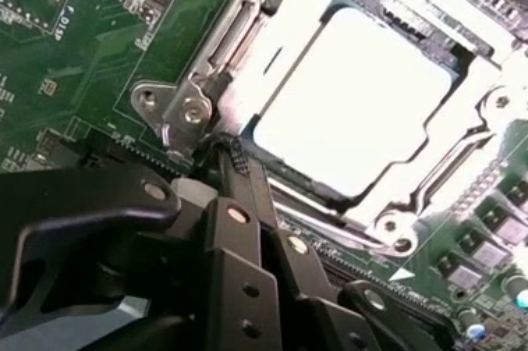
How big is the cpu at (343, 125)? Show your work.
Physical size ≈ 4.4 cm
Endpoints: (309, 176), (403, 39)
Size in pixels = √((403 − 309)² + (176 − 39)²) = 166 px
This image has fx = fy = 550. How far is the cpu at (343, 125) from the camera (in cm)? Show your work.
Distance = focal length × physical size / size in pixels = 550 × 4.4 / 166 = 14.6 cm
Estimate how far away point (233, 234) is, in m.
0.113
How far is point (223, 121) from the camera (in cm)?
15.3
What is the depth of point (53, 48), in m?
0.150
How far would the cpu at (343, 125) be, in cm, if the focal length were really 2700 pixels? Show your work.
Distance = focal length × physical size / size in pixels = 2700 × 4.4 / 166 = 71.6 cm
